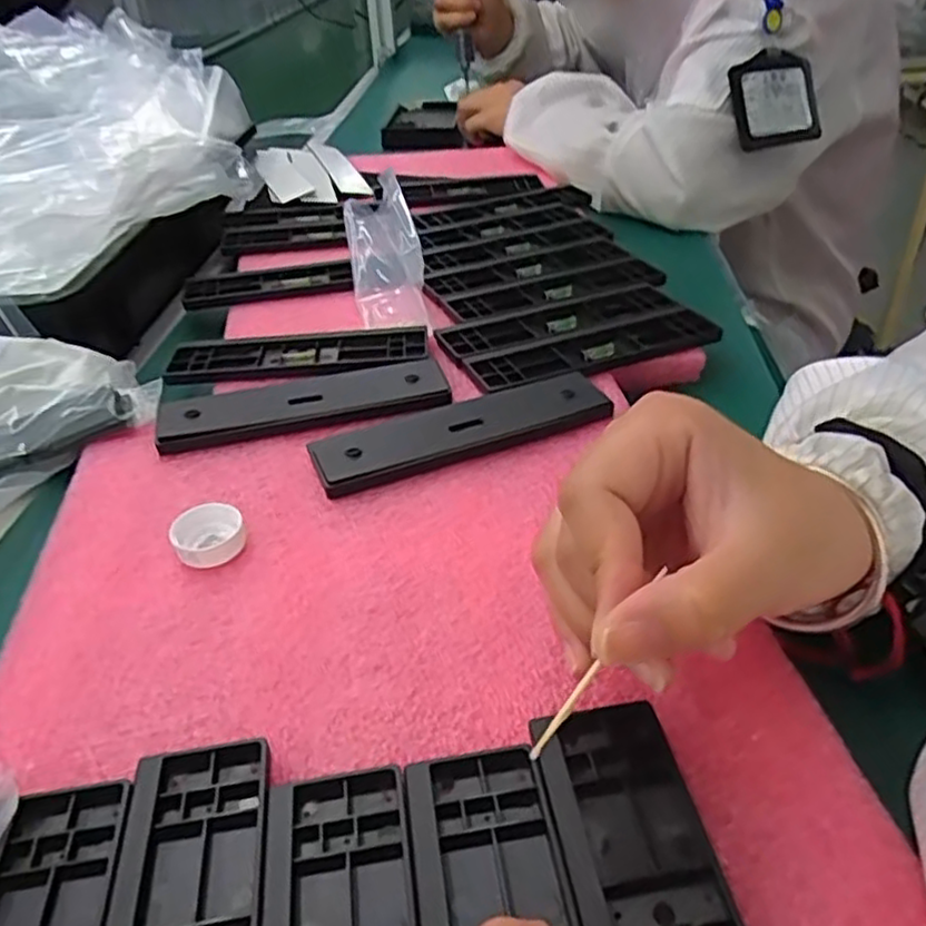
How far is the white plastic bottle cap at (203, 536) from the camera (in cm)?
33.8
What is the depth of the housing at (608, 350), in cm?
46.0
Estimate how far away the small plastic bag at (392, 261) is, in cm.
55.6
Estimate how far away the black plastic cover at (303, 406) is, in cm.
42.2
